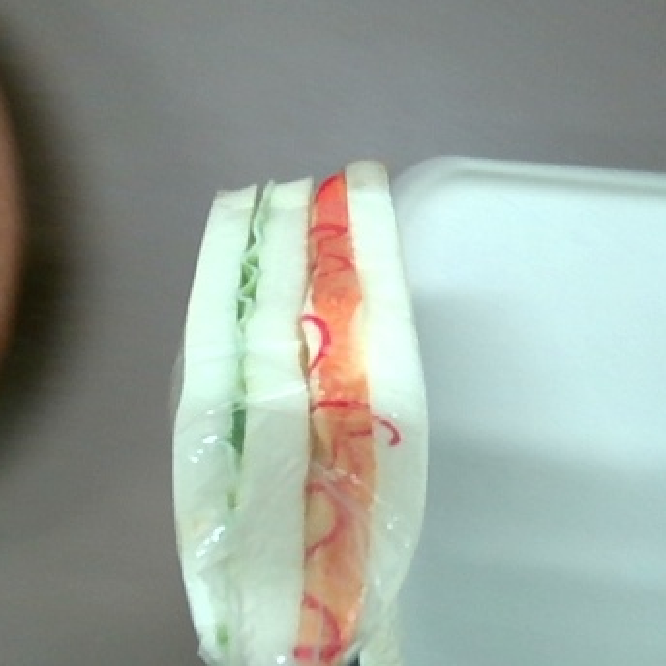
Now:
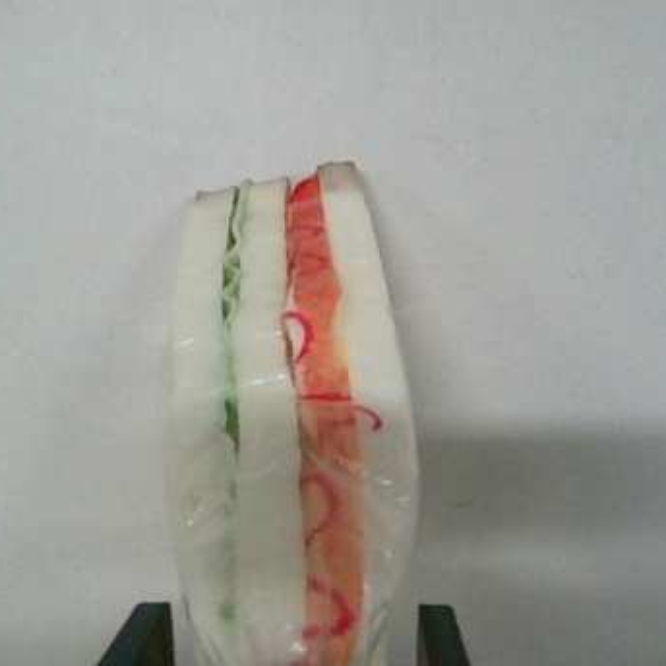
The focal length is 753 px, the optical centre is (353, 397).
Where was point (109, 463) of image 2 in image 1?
[628, 535]
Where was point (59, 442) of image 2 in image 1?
[598, 517]
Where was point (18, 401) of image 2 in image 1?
[578, 488]
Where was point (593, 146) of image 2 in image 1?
out of view
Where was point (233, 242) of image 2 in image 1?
moved
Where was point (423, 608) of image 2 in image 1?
on the gripper
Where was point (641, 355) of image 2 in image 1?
out of view
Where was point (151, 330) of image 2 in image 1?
out of view
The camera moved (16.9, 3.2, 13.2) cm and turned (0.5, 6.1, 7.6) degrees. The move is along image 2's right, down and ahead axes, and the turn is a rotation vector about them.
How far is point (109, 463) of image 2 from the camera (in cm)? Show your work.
Same point in image 1: (628, 535)
Lens distortion: small
Without the rotation = (628, 535) rotated by (-0.5, -6.1, -7.6) degrees = (556, 506)
Parallax in x = 556 - 109 = 447 px
Pixels from centre = 556 - 353 = 203 px
Depth = (focal length * move right - pixels from centre * move ahead) / parallax = (753 * 16.9 - 203 * 13.2) / 447 = (12725.7 - 2679.6) / 447 = 10046.1 / 447 = 22.5 cm
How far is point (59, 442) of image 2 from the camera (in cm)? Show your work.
Same point in image 1: (598, 517)
Lens distortion: small
Without the rotation = (598, 517) rotated by (-0.5, -6.1, -7.6) degrees = (526, 493)
Parallax in x = 526 - 59 = 467 px
Pixels from centre = 526 - 353 = 173 px
Depth = (focal length * move right - pixels from centre * move ahead) / parallax = (753 * 16.9 - 173 * 13.2) / 467 = (12725.7 - 2283.6) / 467 = 10442.1 / 467 = 22.4 cm
